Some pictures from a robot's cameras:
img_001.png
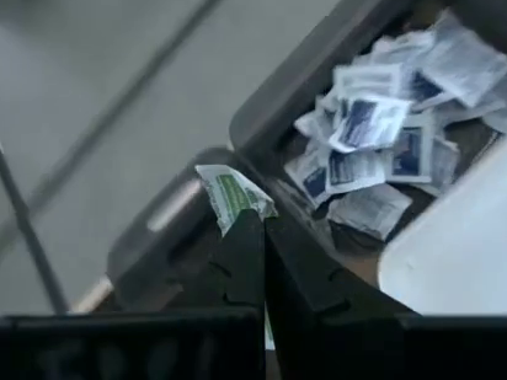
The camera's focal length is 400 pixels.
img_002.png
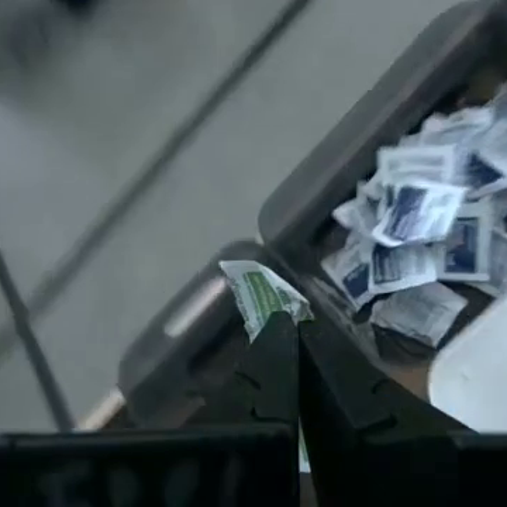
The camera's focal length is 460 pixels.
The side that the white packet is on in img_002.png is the right.
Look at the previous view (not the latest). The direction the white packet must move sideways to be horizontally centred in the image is left.
